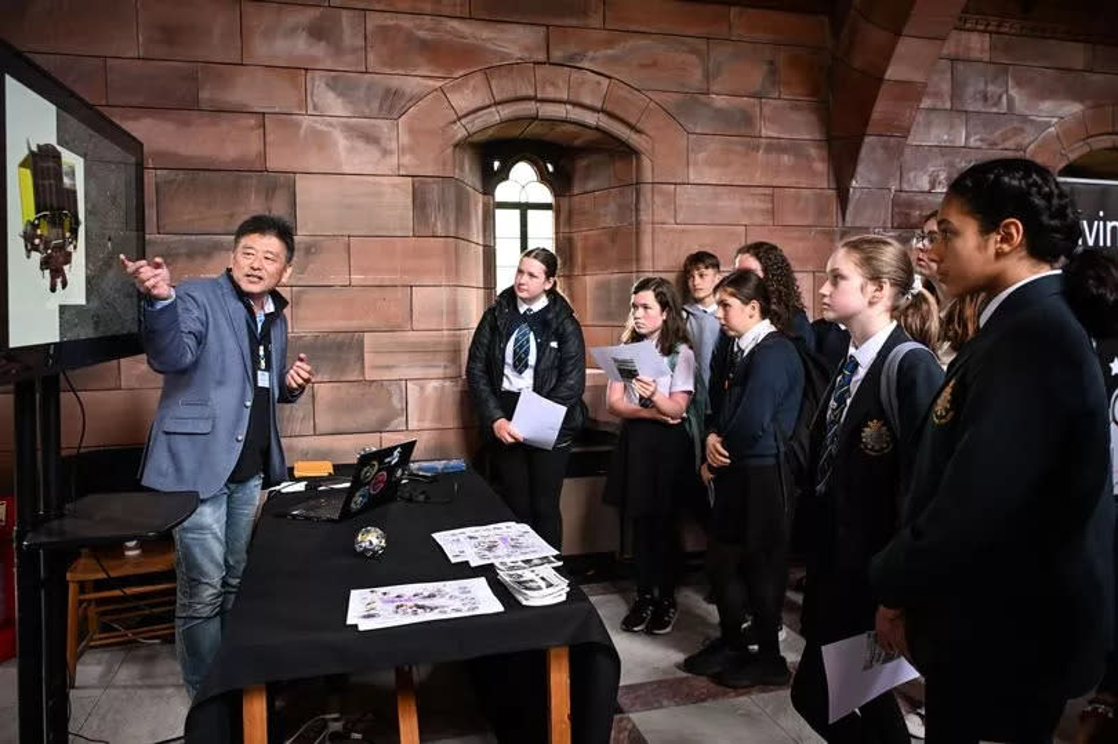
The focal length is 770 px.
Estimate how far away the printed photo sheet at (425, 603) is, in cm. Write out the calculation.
Opposite edges: (345, 616), (499, 600)
Actual size ≈ 33.5 cm
Size in pixels = √((499 − 345)² + (616 − 600)²) = 155 px
Depth = focal length × actual size / size in pixels = 770 × 33.5 / 155 = 166.4 cm
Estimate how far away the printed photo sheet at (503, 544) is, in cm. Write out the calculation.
Opposite edges: (432, 535), (559, 553)
Actual size ≈ 33.9 cm
Size in pixels = √((559 − 432)² + (553 − 535)²) = 128 px
Depth = focal length × actual size / size in pixels = 770 × 33.9 / 128 = 203.9 cm
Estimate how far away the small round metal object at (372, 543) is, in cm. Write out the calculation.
Opposite edges: (354, 542), (386, 542)
Actual size ≈ 8.3 cm
Size in pixels = 386 − 354 = 32 px
Depth = focal length × actual size / size in pixels = 770 × 8.3 / 32 = 199.7 cm
